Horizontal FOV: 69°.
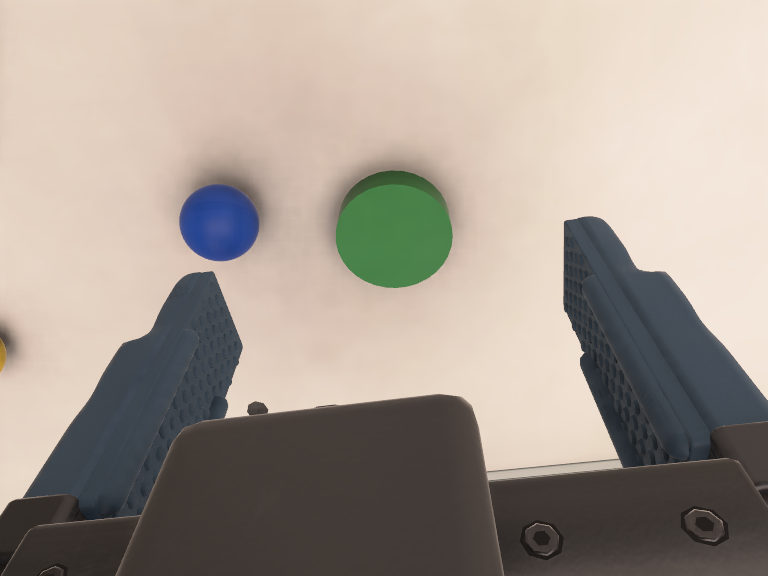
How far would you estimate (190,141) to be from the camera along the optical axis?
0.611 ft

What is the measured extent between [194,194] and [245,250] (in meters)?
0.024

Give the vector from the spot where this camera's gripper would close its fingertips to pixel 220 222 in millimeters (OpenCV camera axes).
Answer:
(-54, -21, 18)

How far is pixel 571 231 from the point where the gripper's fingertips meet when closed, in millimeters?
50

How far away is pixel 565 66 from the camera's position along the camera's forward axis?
17.1 cm

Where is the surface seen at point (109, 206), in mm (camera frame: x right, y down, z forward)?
(-98, -29, 200)

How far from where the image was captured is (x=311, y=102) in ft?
0.586

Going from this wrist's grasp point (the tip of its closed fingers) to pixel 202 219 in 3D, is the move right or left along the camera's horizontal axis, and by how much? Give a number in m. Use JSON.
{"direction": "left", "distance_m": 0.059}

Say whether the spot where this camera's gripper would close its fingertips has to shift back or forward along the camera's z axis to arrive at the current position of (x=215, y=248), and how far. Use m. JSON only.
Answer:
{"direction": "forward", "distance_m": 0.022}

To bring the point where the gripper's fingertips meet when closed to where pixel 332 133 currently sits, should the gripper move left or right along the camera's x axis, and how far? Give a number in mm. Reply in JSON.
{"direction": "left", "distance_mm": 19}

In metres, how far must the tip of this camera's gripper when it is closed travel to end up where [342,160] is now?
0.055

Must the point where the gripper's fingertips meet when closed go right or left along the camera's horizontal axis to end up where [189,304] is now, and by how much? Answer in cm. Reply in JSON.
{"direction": "left", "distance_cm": 5.1}

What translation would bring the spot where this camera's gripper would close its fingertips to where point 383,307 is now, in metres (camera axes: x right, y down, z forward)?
(-0.002, 0.008, 0.064)

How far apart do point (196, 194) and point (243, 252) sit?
0.024m

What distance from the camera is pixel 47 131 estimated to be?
7.28 inches

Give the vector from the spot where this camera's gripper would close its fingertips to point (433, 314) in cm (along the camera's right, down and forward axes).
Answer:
(1.8, 1.1, 6.5)

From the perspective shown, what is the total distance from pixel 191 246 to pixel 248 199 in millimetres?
24

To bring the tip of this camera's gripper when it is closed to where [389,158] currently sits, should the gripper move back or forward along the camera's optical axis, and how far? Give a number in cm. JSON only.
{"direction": "forward", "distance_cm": 3.0}

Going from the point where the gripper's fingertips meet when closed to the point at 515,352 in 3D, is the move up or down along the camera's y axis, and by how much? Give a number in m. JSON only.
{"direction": "down", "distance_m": 0.027}

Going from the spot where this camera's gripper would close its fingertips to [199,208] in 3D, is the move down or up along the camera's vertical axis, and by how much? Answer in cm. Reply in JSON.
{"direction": "up", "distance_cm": 2.5}
